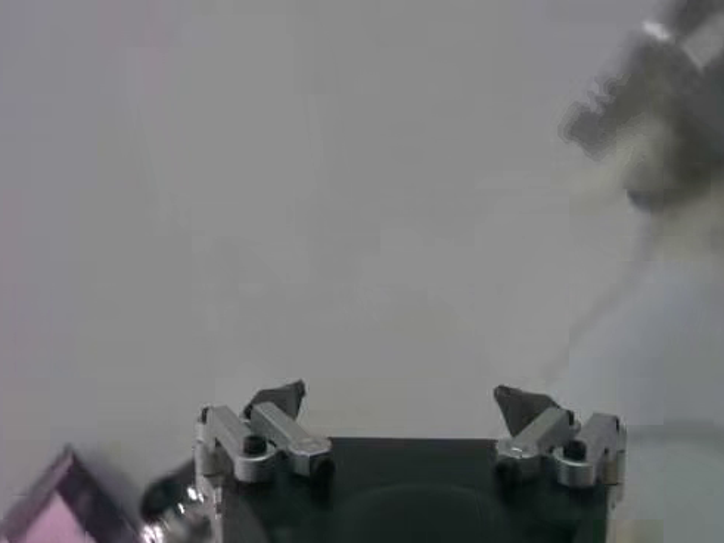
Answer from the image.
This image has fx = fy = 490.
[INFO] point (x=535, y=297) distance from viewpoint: 26.1 in
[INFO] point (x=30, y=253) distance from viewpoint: 30.5 in
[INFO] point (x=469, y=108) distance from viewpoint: 25.9 in
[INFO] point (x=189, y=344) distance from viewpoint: 29.3 in
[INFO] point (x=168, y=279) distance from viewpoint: 29.2 in
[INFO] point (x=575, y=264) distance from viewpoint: 25.7 in
